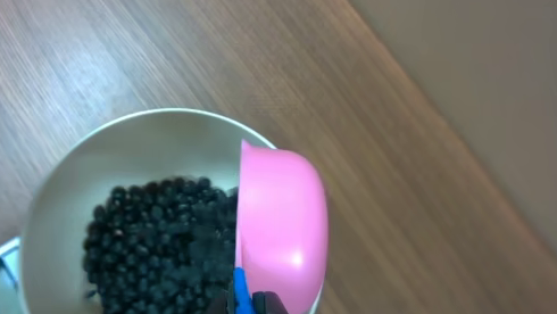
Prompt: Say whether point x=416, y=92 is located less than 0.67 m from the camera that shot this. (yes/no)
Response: yes

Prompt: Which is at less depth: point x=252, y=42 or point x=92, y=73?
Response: point x=92, y=73

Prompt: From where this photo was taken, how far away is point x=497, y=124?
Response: 0.392 m

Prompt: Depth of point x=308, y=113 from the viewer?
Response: 0.379 m

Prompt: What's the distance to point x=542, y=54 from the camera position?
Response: 0.334 m

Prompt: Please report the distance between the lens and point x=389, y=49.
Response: 0.444 m

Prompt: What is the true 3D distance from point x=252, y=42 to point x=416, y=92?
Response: 0.192 m

